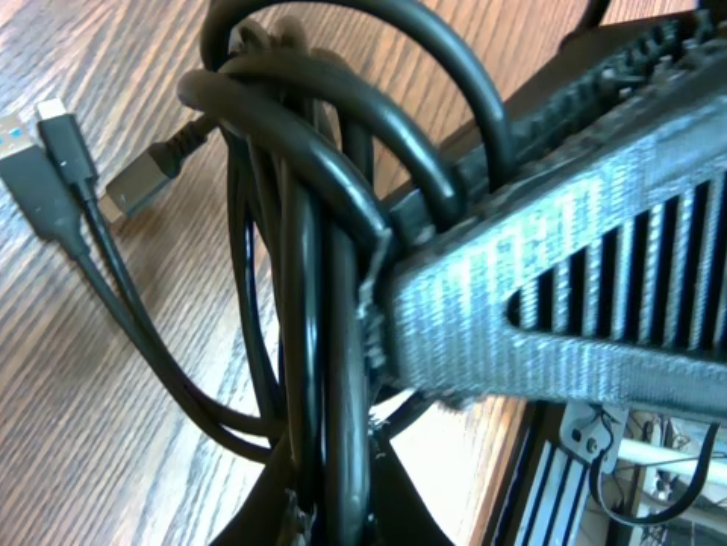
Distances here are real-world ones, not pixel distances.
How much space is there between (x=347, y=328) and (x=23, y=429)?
0.489ft

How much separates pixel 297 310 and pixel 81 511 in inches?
6.14

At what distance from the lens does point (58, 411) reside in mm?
161

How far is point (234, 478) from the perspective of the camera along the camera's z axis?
0.649 ft

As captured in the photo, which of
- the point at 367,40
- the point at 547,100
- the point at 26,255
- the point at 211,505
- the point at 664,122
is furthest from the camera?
the point at 367,40

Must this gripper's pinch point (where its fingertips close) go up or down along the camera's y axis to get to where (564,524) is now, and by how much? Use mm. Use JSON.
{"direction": "down", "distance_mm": 119}

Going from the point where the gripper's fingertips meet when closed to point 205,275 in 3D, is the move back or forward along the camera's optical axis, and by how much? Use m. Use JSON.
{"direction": "forward", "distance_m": 0.097}

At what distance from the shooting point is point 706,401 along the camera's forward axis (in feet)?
0.24

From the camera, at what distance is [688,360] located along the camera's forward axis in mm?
72

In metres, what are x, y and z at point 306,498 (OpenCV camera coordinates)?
(-0.008, 0.031, 0.067)

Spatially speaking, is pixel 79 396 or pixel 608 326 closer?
pixel 608 326

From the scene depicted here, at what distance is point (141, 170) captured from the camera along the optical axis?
6.16 inches

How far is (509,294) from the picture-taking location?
0.06 meters

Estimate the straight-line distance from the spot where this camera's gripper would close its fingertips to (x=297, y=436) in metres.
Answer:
0.03

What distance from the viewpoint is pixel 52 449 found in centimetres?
16.0

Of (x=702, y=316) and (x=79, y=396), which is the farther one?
(x=79, y=396)

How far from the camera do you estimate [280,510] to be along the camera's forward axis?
0.06 m

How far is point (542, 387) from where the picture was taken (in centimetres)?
6.9

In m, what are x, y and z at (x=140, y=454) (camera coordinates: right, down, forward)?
(-0.082, 0.066, 0.176)

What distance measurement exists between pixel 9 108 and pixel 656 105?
0.18 meters

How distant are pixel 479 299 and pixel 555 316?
0.01 meters

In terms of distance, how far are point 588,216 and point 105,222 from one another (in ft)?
0.52

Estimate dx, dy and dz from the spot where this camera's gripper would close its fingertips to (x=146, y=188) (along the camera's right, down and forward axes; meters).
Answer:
(-0.067, -0.061, 0.063)

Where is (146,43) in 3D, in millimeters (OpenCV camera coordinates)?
(-81, -86, 179)

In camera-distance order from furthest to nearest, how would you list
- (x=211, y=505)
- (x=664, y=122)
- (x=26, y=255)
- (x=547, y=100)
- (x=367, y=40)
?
(x=367, y=40) > (x=211, y=505) > (x=26, y=255) > (x=547, y=100) > (x=664, y=122)

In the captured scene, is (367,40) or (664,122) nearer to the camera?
(664,122)

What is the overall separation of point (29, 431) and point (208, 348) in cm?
6.4
